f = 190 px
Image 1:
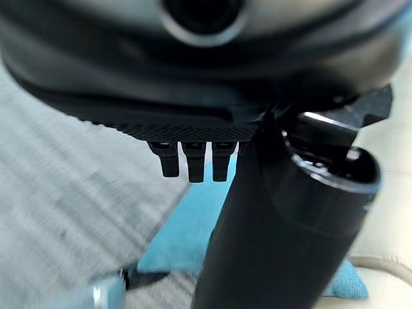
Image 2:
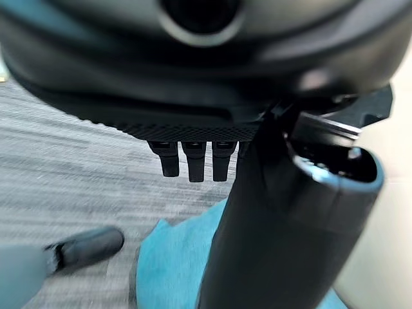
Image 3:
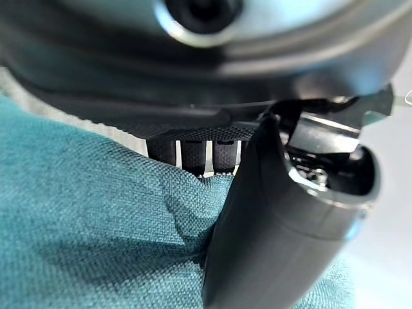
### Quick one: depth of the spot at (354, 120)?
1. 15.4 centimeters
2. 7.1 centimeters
2.

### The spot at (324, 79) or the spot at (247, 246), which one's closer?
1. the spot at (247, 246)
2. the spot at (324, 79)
2.

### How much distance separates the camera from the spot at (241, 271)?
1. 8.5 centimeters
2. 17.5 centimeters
1.

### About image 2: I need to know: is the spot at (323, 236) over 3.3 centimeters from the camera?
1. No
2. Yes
2.

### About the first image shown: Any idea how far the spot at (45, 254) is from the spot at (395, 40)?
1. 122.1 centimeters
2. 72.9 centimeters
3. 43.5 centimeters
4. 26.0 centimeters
2.

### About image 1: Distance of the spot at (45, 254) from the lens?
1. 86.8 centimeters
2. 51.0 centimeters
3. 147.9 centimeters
2.

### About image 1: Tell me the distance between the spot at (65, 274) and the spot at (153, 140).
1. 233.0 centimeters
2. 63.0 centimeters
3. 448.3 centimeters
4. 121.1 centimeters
2.

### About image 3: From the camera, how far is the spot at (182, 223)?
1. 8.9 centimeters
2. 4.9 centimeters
1.

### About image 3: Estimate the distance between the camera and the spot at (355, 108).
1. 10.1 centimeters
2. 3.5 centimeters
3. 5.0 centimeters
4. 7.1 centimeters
4.

